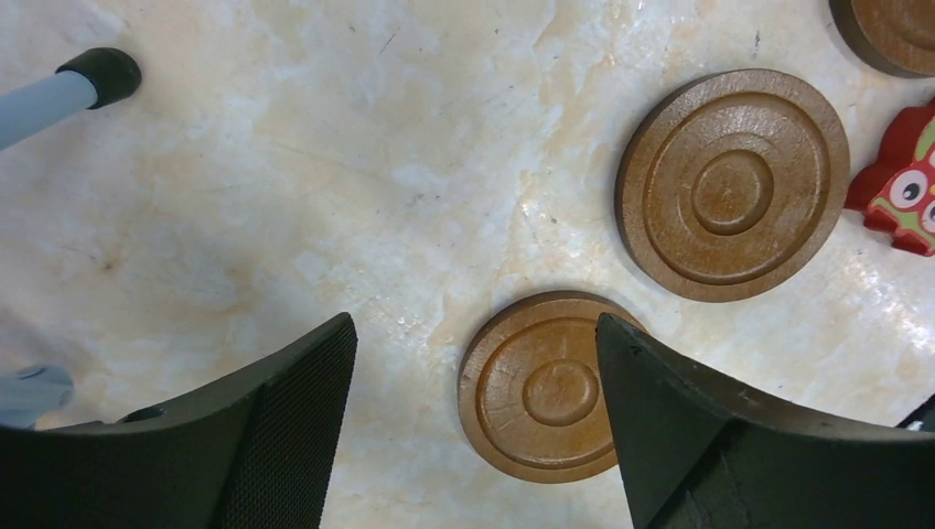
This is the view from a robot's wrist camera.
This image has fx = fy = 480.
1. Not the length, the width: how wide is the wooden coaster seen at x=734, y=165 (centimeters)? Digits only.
10.9
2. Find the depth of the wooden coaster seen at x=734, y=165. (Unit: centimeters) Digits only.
22.4
